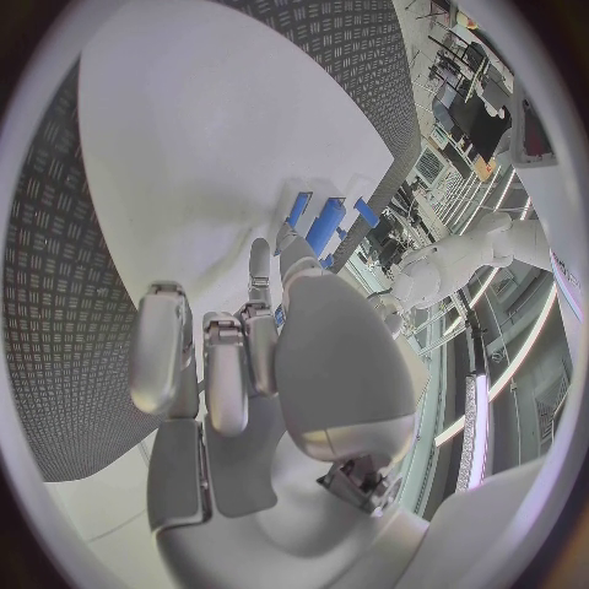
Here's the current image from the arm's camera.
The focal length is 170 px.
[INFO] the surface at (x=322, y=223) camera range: 148 millimeters
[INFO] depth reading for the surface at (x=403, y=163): 316 millimeters
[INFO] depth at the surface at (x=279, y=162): 94 millimeters
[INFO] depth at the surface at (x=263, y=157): 83 millimeters
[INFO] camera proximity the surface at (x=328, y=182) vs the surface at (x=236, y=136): The surface at (x=236, y=136)
